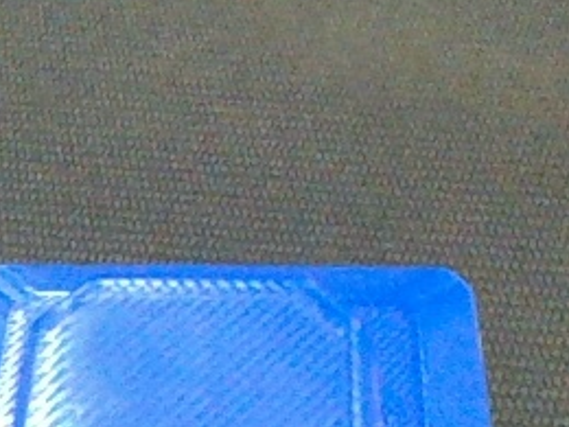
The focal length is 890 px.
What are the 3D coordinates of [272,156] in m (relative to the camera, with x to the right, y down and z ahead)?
(-0.002, -0.011, 0.177)

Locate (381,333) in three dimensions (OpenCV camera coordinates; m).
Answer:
(0.008, 0.010, 0.074)

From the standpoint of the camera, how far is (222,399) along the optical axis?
2.61 inches

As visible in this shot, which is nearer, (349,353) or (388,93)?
(349,353)

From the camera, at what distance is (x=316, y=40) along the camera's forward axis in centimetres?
19.8

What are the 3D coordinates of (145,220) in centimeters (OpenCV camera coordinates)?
(-2.6, 0.1, 16.7)

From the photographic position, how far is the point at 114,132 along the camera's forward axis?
0.18 m

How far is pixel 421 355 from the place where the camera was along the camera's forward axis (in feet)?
0.24

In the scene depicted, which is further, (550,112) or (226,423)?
(550,112)

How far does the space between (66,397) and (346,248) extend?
0.330 feet

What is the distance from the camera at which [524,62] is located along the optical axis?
7.69 inches

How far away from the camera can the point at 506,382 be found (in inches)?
5.78

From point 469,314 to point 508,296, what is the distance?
8.4cm

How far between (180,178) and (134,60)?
0.04m

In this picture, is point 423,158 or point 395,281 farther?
point 423,158

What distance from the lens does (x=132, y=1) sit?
0.678 ft

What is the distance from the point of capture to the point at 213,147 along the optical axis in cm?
17.8

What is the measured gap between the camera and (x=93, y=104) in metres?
0.19

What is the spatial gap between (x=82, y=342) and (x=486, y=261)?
0.11 meters

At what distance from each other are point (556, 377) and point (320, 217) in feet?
0.17

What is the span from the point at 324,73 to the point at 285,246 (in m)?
0.05
